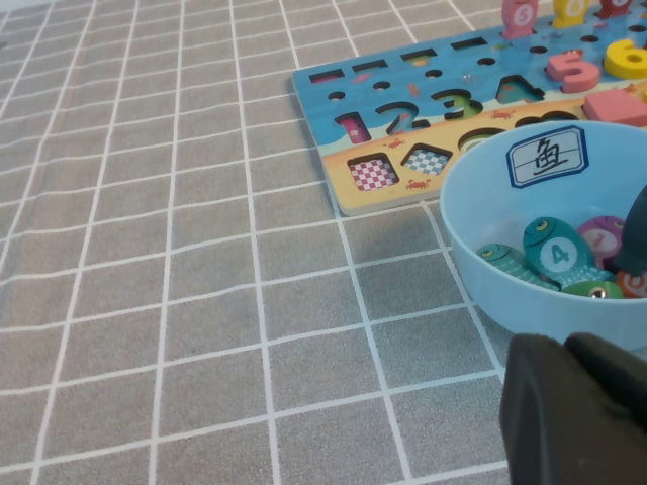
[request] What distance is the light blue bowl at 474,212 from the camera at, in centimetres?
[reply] About 32.4 centimetres.
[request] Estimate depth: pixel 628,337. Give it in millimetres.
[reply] The camera is 248 millimetres from pixel 628,337.
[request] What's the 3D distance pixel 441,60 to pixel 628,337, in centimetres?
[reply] It comes to 32.1 centimetres.
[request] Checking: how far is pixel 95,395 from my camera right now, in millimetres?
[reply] I'd estimate 303 millimetres.
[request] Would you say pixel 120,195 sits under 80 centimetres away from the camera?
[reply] yes
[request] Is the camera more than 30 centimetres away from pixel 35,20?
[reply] yes
